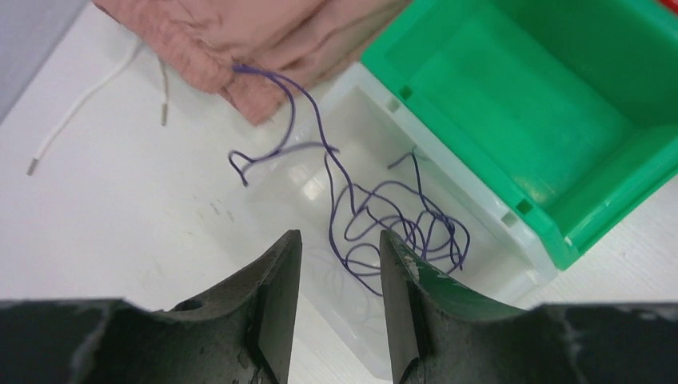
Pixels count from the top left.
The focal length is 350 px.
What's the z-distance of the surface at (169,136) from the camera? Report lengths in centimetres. about 31.6 centimetres
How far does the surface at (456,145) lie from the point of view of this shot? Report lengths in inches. about 7.4 inches
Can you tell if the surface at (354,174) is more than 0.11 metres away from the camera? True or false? true
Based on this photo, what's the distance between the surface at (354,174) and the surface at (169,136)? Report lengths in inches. about 7.0 inches
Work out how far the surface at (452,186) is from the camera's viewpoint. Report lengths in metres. about 0.214 metres
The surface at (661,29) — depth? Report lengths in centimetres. about 17.0 centimetres
